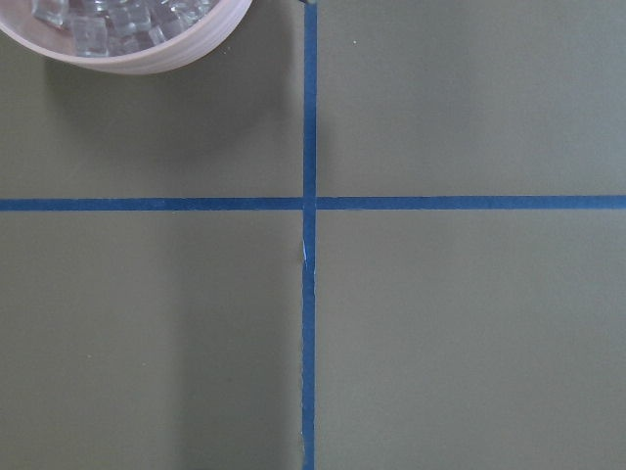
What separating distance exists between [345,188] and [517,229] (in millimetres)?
135

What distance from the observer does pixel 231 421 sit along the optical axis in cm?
35.9

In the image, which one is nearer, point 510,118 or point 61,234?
point 510,118

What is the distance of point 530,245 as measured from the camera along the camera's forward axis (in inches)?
13.57

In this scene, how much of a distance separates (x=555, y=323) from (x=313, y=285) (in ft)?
0.610

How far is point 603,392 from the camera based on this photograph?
1.117ft

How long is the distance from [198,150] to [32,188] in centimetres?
14.2

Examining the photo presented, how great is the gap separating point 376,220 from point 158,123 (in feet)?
0.625

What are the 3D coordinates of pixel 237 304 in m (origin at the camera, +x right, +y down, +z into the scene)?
(-0.061, 0.056, 0.359)

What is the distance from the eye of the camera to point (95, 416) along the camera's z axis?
1.202ft

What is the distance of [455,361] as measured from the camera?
34.8 centimetres

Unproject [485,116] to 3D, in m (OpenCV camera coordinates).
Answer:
(0.132, -0.090, 0.347)

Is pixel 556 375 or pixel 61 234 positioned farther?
pixel 61 234

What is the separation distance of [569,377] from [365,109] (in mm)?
258

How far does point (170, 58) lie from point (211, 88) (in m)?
0.078

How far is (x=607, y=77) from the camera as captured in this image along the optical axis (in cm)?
34.1

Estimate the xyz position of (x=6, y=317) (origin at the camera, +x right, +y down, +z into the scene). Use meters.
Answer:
(-0.254, 0.069, 0.372)

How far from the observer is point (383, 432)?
351 millimetres

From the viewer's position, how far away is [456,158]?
34.8cm

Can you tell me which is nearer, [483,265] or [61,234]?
[483,265]

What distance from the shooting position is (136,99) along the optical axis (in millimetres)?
366
